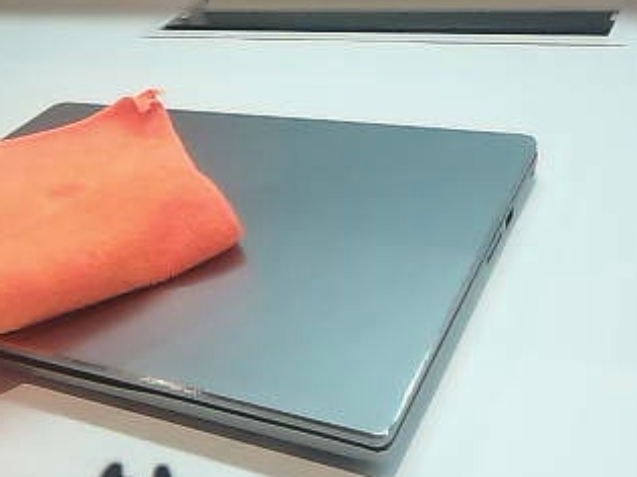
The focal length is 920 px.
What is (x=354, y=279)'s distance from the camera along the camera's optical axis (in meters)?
0.391

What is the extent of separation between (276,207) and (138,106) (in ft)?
0.408

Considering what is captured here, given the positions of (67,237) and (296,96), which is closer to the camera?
(67,237)

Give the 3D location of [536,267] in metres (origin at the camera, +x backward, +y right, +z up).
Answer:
(-0.420, 0.095, -0.012)

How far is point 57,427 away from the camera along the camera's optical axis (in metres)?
0.361

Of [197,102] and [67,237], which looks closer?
[67,237]

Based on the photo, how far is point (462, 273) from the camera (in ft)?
1.269

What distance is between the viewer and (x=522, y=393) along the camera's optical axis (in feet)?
1.163

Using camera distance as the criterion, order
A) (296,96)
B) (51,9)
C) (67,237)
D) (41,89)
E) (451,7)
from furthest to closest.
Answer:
1. (51,9)
2. (451,7)
3. (41,89)
4. (296,96)
5. (67,237)

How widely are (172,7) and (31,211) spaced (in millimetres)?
439

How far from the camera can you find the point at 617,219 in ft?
1.467

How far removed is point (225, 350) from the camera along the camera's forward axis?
0.361m

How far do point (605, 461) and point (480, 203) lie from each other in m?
0.142

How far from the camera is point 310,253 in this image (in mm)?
413

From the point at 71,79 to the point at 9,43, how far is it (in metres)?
0.149

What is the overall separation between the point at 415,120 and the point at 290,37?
0.200 m

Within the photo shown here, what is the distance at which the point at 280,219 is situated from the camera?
44.0cm

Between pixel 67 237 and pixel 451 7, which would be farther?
pixel 451 7

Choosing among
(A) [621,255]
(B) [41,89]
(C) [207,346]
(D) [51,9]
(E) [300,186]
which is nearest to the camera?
(C) [207,346]

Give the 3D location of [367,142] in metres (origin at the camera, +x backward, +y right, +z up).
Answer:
(-0.499, 0.026, 0.052)

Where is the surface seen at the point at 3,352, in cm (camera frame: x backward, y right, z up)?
(-38.0, -13.1, -4.8)

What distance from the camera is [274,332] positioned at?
1.205ft

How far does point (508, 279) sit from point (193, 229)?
139 millimetres
